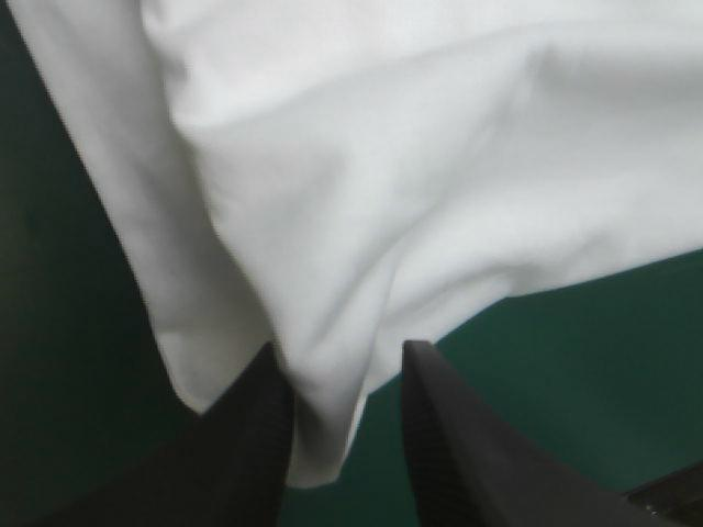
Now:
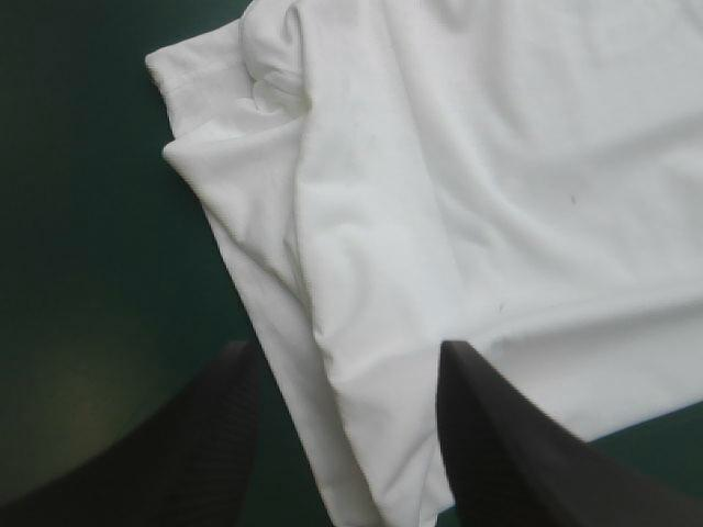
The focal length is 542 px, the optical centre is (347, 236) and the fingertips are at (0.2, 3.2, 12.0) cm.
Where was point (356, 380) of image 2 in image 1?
[238, 125]
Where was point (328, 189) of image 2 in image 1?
out of view
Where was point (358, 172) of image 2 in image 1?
out of view
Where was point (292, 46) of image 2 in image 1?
out of view
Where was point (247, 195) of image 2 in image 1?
out of view
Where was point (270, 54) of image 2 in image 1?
out of view
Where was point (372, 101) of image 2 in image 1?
out of view
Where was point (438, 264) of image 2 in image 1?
out of view
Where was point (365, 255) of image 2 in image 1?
out of view
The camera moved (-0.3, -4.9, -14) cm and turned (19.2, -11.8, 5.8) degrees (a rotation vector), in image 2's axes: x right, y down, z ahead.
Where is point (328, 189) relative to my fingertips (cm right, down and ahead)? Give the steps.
Match in image 1: out of view, so can't triangulate
Depth ≈ 27.9 cm
Right of the camera = (x − centre x) × depth ÷ focal length = (328 − 347) × 27.9 ÷ 542 = -1.0 cm
Down from the camera = (y − centre y) × depth ÷ focal length = (189 − 236) × 27.9 ÷ 542 = -2.4 cm
From the fingertips = (right, down, depth) − fingertips = (-1.0, -2.4, 27.9) − (0.2, 3.2, 12.0) = (-1.2, -5.6, 15.9) cm
Would closing now pinch that exact spot? no
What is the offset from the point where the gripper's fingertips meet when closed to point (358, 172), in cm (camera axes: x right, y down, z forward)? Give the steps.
Match in image 1: out of view, so can't triangulate
Depth ≈ 28.8 cm
Right of the camera = (x − centre x) × depth ÷ focal length = (358 − 347) × 28.8 ÷ 542 = 0.6 cm
Down from the camera = (y − centre y) × depth ÷ focal length = (172 − 236) × 28.8 ÷ 542 = -3.4 cm
From the fingertips = (right, down, depth) − fingertips = (0.6, -3.4, 28.8) − (0.2, 3.2, 12.0) = (0.4, -6.6, 16.8) cm
Would closing now pinch that exact spot? no
